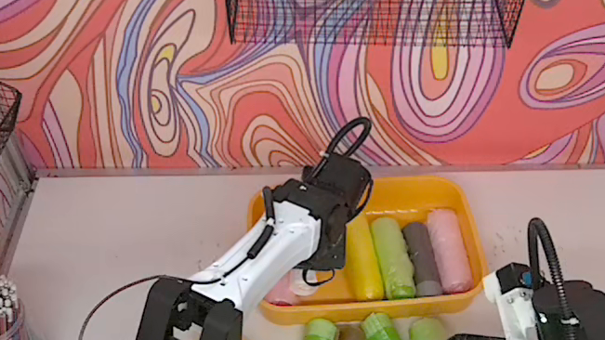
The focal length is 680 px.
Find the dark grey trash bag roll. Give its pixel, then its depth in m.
(425, 271), 1.041 m
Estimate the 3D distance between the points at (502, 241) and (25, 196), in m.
0.846
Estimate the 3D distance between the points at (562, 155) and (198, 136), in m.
0.663
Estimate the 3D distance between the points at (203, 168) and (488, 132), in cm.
52.0
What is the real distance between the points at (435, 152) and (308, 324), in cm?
44.2
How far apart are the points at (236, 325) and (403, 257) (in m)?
0.479
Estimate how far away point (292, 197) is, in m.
0.777
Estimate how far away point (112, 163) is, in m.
1.247
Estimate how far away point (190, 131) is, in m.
1.198
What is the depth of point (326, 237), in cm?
79.3
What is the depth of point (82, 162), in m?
1.246
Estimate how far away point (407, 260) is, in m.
1.042
